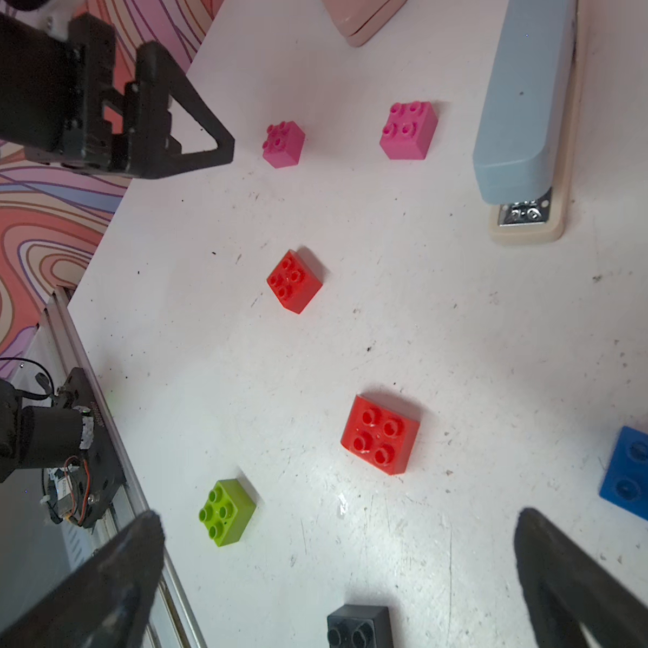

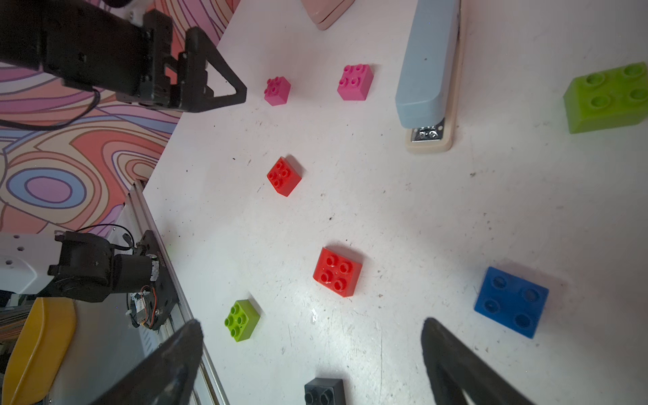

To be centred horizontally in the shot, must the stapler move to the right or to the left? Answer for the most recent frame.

Left

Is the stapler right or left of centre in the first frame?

Right

